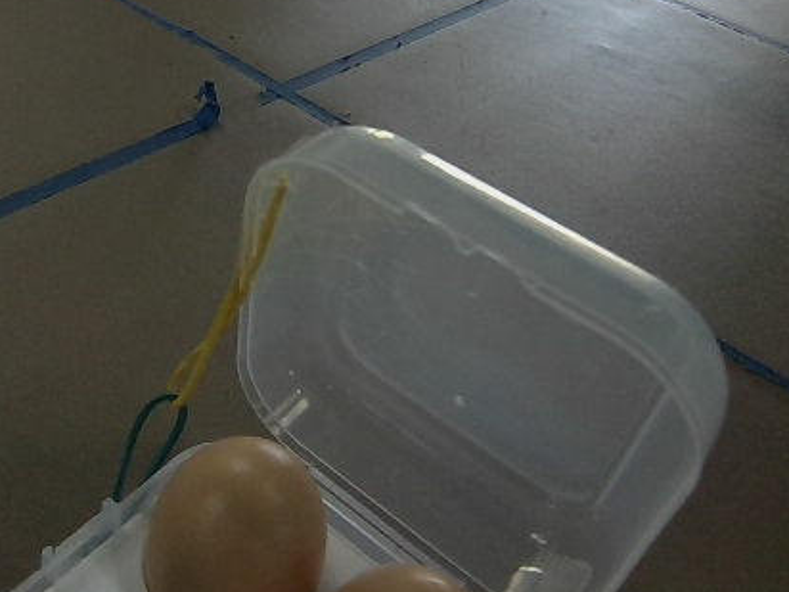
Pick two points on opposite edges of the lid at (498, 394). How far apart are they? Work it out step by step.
Actual size ≈ 10.6 cm
Edge pixels: (244, 230), (677, 509)
Size in the image = √((677 − 244)² + (509 − 230)²) = 515 px
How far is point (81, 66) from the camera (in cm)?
46.4
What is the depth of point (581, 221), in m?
0.43
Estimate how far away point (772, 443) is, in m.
0.33
